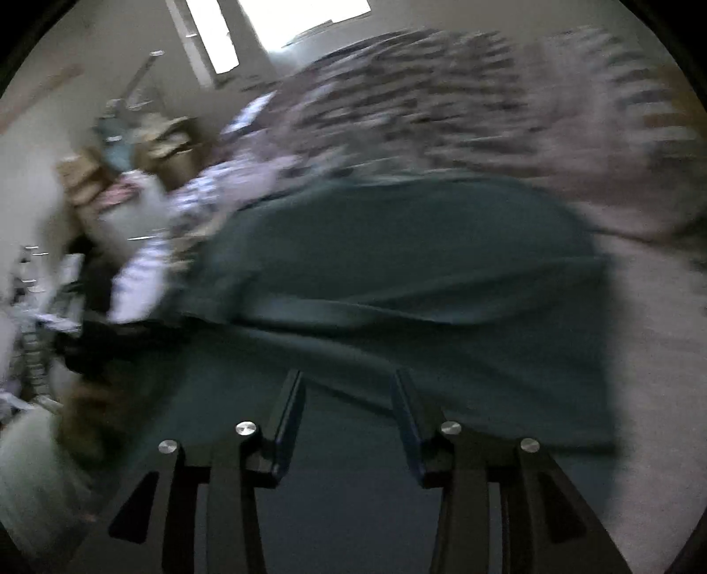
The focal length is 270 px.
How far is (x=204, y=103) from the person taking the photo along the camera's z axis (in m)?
1.054

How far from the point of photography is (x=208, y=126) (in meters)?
1.167

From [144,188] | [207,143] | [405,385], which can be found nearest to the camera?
[405,385]

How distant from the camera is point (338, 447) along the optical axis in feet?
0.612

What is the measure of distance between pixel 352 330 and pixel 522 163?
1.252 feet

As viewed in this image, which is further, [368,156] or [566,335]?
[368,156]

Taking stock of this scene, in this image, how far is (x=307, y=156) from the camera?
0.521 m

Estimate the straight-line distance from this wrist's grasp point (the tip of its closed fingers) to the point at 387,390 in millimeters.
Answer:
80

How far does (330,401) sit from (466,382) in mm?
108

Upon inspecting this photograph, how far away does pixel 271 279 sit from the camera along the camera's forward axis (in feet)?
0.933

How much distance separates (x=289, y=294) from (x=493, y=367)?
0.661ft

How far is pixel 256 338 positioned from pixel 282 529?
182 mm

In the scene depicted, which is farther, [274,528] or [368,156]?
[368,156]

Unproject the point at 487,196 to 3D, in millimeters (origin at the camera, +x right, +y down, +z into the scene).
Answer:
(138, -109, 229)

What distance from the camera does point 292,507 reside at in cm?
16.1

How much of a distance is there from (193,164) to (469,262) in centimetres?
156.2

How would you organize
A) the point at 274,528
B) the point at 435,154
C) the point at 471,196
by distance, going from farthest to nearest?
the point at 435,154
the point at 471,196
the point at 274,528

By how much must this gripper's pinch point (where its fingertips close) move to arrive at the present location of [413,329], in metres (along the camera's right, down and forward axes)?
(0.052, -0.017, 0.086)

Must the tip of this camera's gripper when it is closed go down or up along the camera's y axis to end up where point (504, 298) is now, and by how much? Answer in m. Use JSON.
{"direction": "up", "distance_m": 0.042}

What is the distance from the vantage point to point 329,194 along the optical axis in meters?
0.290

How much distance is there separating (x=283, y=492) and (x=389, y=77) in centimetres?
74.7

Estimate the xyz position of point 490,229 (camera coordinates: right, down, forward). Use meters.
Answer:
(0.126, -0.068, 0.210)

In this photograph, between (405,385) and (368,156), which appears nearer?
(405,385)

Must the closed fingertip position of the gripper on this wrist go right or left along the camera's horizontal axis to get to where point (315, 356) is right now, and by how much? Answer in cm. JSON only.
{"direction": "left", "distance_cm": 3.0}

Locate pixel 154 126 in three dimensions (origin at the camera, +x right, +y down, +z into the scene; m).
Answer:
(-1.192, -1.101, 1.068)

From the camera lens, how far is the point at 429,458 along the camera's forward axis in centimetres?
6.9

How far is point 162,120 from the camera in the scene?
107.8cm
